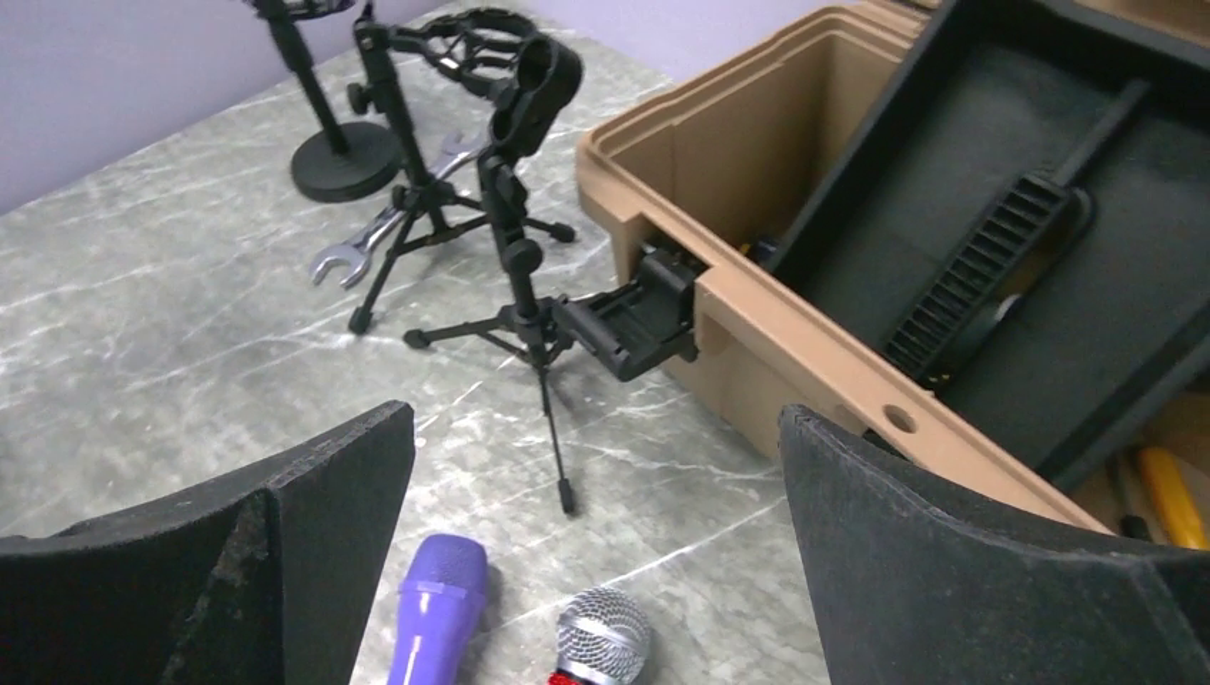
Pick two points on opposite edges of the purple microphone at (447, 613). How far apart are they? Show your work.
True size ≈ 4.2 cm
Opposite edges: (400, 607), (478, 617)
Size in pixels = √((478 − 400)² + (617 − 607)²) = 79 px
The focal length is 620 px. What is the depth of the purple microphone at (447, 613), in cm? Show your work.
Depth = focal length × true size ÷ size in pixels = 620 × 4.2 ÷ 79 = 33.0 cm
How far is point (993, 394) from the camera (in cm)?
35.5
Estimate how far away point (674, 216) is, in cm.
30.3
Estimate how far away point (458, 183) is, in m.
0.597
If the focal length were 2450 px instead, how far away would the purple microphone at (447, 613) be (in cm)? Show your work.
Depth = focal length × true size ÷ size in pixels = 2450 × 4.2 ÷ 79 = 130.3 cm
